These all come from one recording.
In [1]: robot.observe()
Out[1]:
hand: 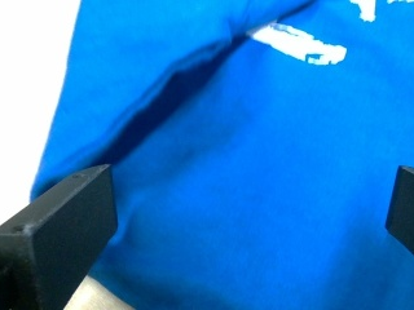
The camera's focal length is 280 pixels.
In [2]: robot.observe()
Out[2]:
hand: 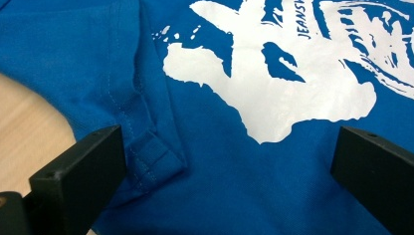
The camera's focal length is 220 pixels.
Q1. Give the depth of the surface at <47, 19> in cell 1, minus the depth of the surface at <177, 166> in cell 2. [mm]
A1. 77 millimeters

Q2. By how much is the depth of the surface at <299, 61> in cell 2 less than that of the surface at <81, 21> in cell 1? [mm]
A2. 24 millimeters

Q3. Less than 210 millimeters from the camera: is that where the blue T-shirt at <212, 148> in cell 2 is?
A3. yes

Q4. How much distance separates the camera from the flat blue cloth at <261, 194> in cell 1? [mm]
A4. about 108 millimeters

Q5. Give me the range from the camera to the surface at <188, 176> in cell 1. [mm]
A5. about 111 millimeters

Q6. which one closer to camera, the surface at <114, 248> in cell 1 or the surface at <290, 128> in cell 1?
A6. the surface at <114, 248> in cell 1

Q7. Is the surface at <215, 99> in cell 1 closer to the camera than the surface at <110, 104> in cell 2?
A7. no

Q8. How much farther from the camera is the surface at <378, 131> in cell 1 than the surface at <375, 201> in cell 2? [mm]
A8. 49 millimeters

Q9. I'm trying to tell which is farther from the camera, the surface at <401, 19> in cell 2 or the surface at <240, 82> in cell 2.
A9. the surface at <401, 19> in cell 2

